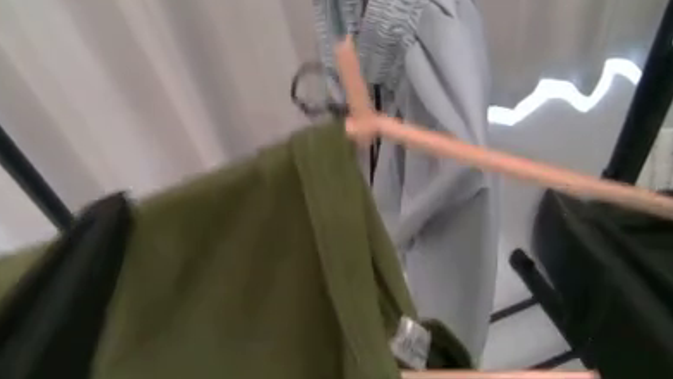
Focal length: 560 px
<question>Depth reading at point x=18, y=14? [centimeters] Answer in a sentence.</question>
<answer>From where the picture was taken, point x=18, y=14 is about 89cm away.</answer>
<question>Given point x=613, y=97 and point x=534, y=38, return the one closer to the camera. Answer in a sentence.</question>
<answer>Comparing point x=613, y=97 with point x=534, y=38, the nearer to the camera is point x=534, y=38.</answer>
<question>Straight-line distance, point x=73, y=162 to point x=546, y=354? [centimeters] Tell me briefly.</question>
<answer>Point x=546, y=354 lies at a distance from point x=73, y=162 of about 111cm.</answer>
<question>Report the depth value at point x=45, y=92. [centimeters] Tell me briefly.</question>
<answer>Point x=45, y=92 has a depth from the camera of 102cm.</answer>
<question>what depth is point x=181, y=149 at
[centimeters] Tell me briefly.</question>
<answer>Point x=181, y=149 lies at roughly 126cm from the camera.</answer>
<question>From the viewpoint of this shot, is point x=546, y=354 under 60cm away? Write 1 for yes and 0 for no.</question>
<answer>0</answer>
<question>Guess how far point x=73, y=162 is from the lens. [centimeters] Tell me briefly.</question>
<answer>The distance between the lens and point x=73, y=162 is 116cm.</answer>
